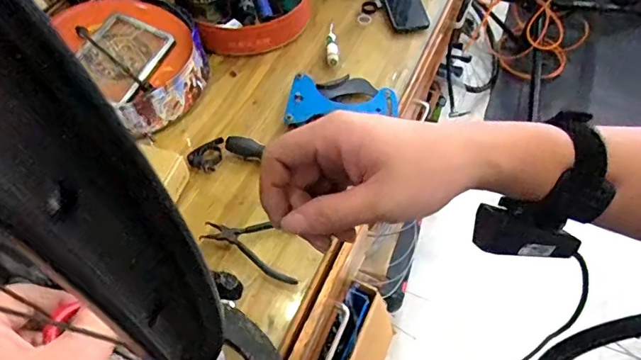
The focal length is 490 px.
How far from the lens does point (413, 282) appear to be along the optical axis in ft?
4.83

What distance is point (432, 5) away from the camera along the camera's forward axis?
1027mm

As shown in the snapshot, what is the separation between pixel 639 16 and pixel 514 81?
2.412 feet

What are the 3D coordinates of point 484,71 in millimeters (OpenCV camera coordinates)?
(676, -445, 2003)

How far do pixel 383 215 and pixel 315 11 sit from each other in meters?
0.85

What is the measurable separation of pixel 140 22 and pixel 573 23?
2030 millimetres

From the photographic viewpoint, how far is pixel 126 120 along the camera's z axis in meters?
0.80

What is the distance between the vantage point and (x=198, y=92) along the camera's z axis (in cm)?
87.4

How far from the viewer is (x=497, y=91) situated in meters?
2.06

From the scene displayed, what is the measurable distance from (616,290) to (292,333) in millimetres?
747

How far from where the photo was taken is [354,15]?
1037 mm

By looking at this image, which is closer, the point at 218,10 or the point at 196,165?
the point at 196,165

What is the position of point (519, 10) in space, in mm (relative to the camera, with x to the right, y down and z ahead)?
(871, -740, 2129)

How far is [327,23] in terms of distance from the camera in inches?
40.29

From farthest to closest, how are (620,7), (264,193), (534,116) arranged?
(620,7), (534,116), (264,193)

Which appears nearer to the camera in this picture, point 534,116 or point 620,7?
point 534,116

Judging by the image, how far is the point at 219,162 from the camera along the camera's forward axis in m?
0.80

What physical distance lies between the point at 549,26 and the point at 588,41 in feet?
0.71

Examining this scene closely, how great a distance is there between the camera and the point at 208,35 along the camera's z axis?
3.074 ft

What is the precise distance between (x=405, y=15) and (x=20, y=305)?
100.1 cm

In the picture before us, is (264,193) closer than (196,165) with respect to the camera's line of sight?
Yes

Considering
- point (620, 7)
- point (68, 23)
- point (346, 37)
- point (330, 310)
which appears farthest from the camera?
point (620, 7)

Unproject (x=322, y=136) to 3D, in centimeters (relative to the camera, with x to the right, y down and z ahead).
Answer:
(0.1, -2.4, 27.2)
